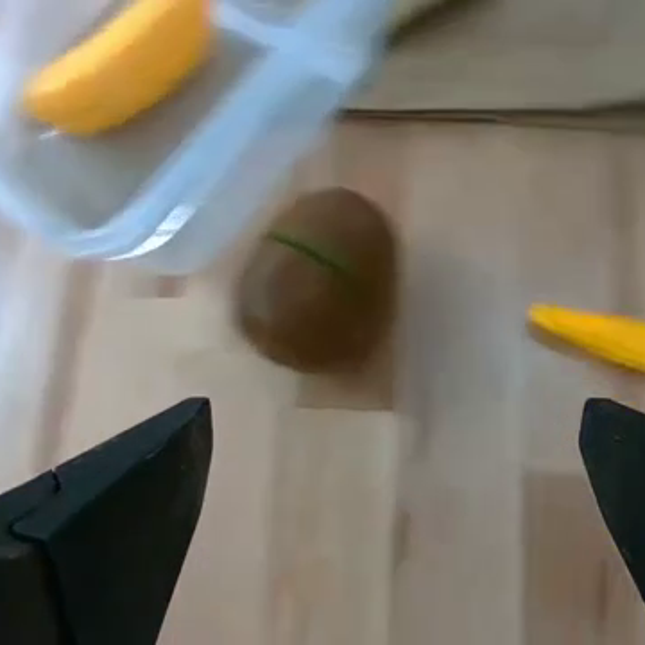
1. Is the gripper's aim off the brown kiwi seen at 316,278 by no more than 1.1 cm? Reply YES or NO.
NO
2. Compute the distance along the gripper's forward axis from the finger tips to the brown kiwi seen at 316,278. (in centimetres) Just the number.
8.5
